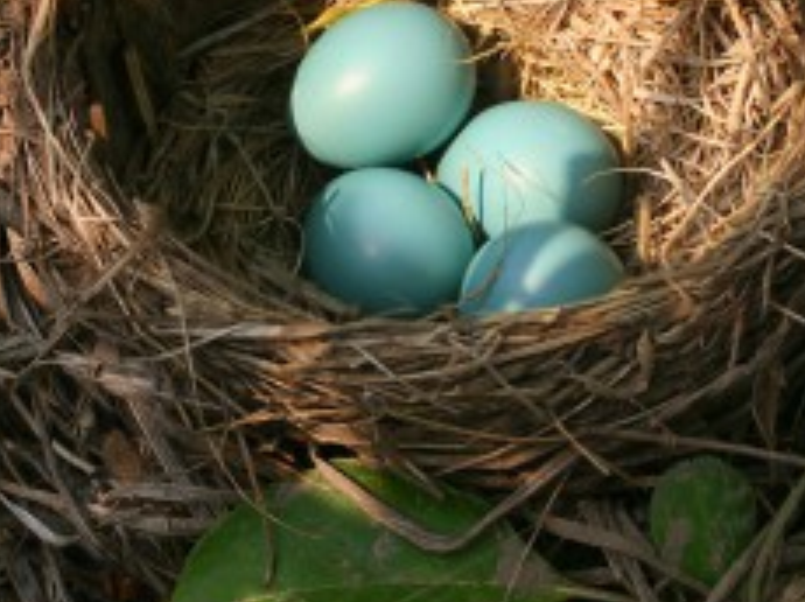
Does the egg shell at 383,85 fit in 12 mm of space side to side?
no

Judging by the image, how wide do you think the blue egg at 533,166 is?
17 mm

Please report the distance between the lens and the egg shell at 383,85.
492 mm

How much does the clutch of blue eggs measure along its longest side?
55 mm

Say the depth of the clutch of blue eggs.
505 mm

